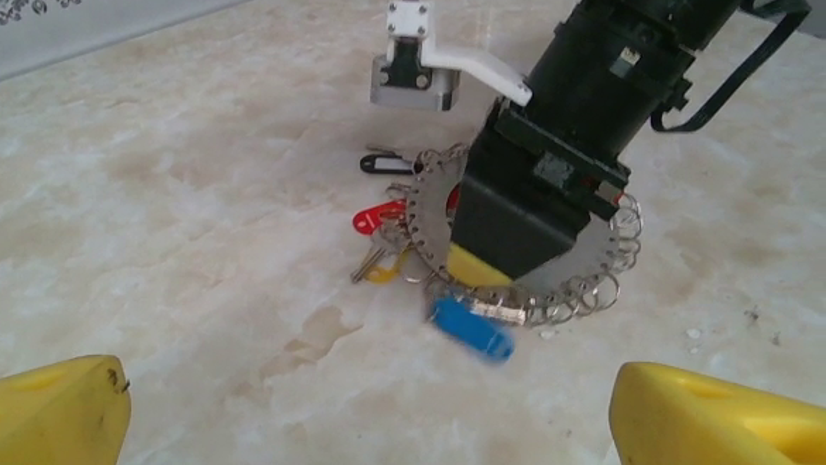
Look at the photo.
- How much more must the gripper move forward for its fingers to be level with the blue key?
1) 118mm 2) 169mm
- 2)
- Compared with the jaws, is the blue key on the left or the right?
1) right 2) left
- 1)
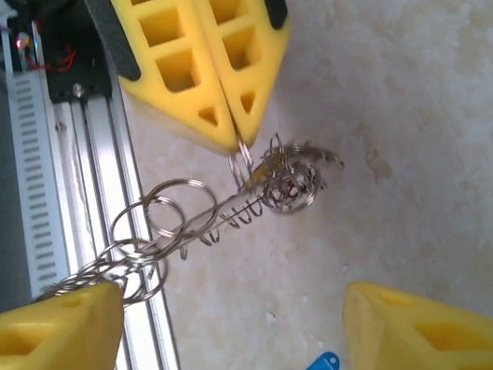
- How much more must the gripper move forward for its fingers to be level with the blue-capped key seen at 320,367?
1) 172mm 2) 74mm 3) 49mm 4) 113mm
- 1)
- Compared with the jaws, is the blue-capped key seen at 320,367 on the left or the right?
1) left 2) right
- 2)
